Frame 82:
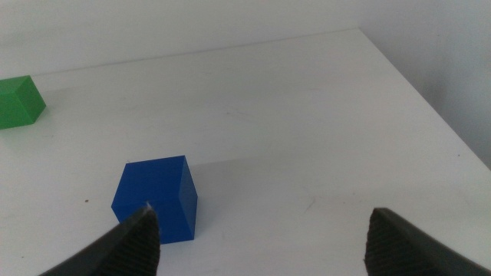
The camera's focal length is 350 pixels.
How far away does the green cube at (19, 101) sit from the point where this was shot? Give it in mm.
464 mm.

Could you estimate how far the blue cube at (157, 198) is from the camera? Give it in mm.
248 mm.

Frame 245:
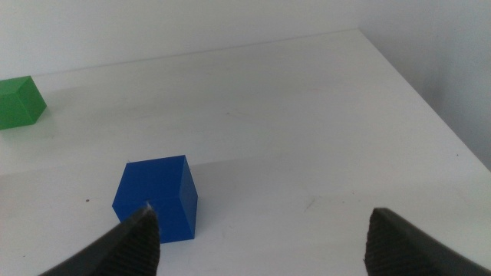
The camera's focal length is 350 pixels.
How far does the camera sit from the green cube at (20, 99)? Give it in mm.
465 mm.

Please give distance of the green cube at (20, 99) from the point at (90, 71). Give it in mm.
176 mm.

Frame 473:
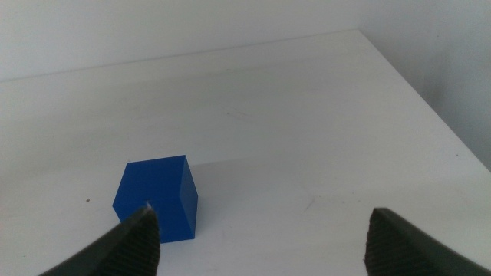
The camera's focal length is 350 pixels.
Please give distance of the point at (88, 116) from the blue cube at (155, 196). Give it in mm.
285 mm.

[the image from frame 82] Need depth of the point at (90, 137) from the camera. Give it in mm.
435 mm.

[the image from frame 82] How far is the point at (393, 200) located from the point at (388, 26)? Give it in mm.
431 mm.

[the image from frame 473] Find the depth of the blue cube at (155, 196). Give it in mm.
252 mm.

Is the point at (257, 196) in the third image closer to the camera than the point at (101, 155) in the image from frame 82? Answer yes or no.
Yes.

